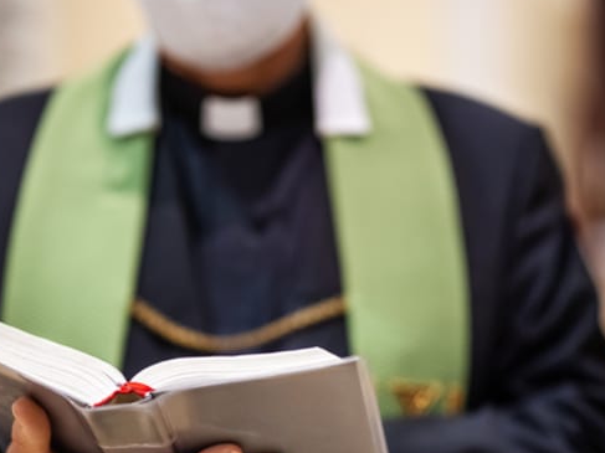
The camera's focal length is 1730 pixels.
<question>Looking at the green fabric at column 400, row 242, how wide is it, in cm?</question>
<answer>10 centimeters</answer>
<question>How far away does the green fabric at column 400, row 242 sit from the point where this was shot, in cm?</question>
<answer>143 centimeters</answer>
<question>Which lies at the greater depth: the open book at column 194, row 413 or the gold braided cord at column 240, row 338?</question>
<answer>the gold braided cord</answer>
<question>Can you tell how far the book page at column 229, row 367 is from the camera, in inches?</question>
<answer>41 inches</answer>
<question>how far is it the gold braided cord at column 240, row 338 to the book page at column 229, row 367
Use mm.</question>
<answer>288 millimeters</answer>
